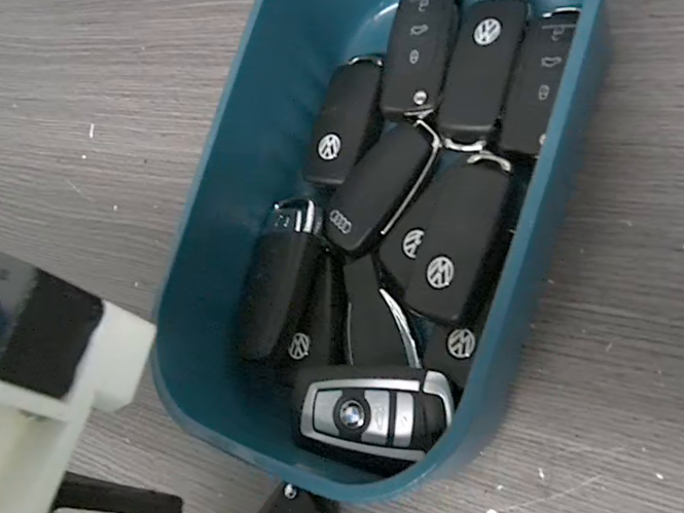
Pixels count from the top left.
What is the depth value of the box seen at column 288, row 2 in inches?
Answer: 13.8
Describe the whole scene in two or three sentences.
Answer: A blue-teal plastic container with rounded corners sits on a grey wood-grain surface and holds a pile of mostly black car key fobs. Several carry Volkswagen logos, and there is also one with Audi rings and a silver-and-black one with a BMW logo. Black and white parts, probably of the gripper, show at the left and bottom edges.
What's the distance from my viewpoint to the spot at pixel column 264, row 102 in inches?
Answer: 13.8
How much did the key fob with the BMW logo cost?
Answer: The photo can't show what that key fob cost, so I can't tell.
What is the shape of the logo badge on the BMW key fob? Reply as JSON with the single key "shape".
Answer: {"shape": "round"}
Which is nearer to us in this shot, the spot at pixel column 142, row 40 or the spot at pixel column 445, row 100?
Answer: spot at pixel column 445, row 100
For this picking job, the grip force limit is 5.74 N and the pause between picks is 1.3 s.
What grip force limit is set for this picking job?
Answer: The grip force limit is 5.74 N.
